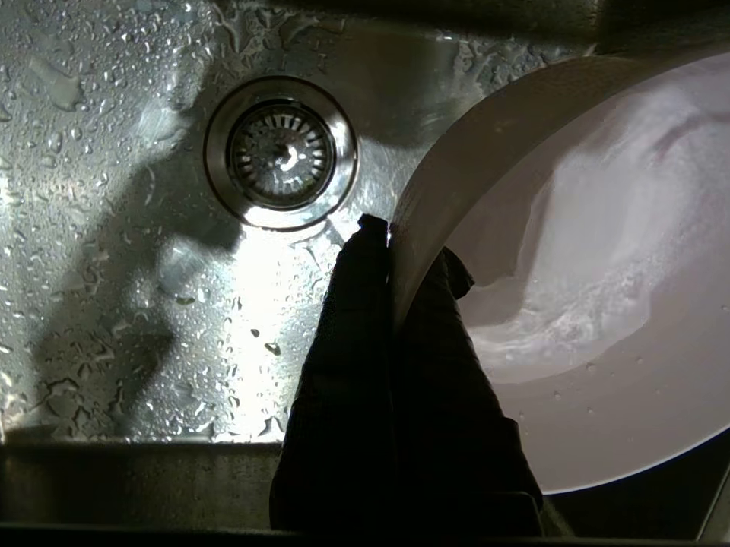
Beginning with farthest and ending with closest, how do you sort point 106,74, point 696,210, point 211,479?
point 211,479 > point 106,74 > point 696,210

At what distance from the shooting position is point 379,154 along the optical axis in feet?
1.285

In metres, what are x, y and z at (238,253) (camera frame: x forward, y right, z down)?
(0.403, -0.105, -0.017)

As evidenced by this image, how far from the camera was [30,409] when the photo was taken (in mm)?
420

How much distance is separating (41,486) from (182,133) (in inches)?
12.37

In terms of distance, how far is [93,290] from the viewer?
39.5 cm

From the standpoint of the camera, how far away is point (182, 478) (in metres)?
0.422

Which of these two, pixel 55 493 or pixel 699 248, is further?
pixel 55 493

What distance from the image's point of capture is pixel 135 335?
1.360 feet

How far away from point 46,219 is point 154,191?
0.286 feet

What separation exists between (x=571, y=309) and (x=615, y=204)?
41 mm

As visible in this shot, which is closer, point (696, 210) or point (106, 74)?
point (696, 210)

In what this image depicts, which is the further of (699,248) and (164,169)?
(164,169)

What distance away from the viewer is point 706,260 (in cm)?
17.3

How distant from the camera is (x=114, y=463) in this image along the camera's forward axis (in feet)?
1.389

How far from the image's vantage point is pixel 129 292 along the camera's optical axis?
400 millimetres

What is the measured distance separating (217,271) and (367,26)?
221 mm

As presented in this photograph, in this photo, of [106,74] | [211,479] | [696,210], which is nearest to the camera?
[696,210]

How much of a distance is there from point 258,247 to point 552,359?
0.270 metres

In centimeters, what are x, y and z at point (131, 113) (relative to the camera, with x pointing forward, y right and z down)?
(35.2, -17.0, -11.7)

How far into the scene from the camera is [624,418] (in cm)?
18.4

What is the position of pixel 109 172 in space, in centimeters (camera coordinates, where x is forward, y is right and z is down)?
(36.4, -19.4, -7.7)
